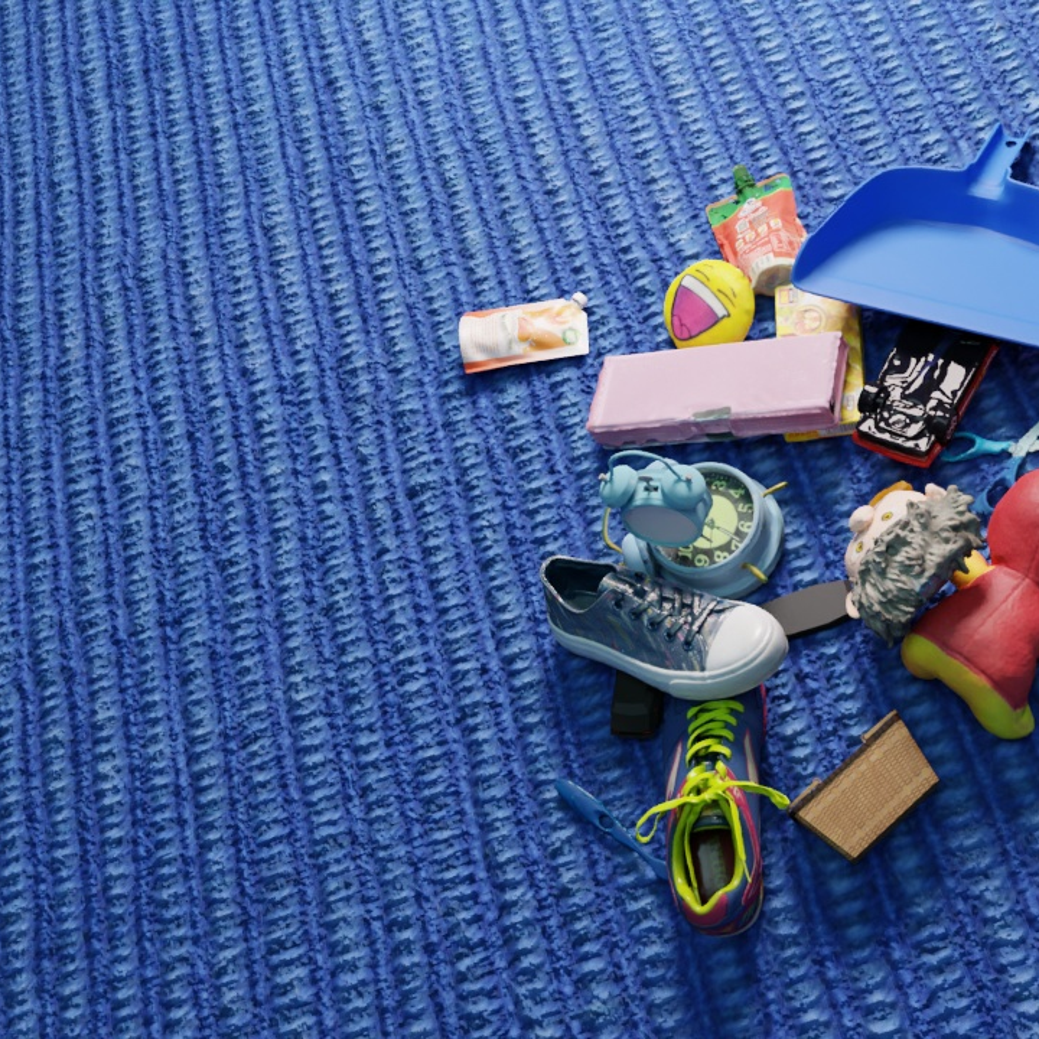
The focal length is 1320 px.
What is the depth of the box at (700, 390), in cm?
117.5
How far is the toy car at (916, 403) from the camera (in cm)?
113.2
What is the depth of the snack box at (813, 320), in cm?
118.5
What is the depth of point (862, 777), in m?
0.974
